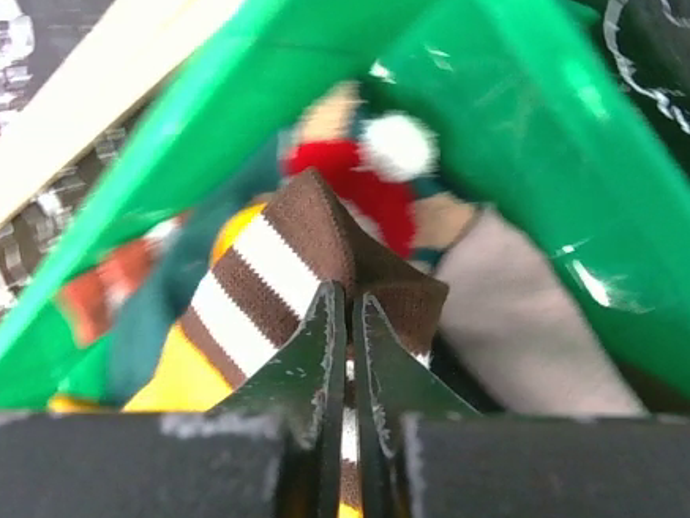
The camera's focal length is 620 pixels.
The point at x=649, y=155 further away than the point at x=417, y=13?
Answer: no
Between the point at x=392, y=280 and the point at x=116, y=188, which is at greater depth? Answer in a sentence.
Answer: Looking at the point at x=392, y=280 and the point at x=116, y=188, the one further back is the point at x=116, y=188.
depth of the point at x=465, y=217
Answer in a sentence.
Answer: The image puts the point at x=465, y=217 at a depth of 0.180m.
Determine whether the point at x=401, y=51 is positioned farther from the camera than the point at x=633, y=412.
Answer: yes
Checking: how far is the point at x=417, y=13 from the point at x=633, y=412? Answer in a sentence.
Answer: A straight line from the point at x=417, y=13 to the point at x=633, y=412 would be 0.125m long.
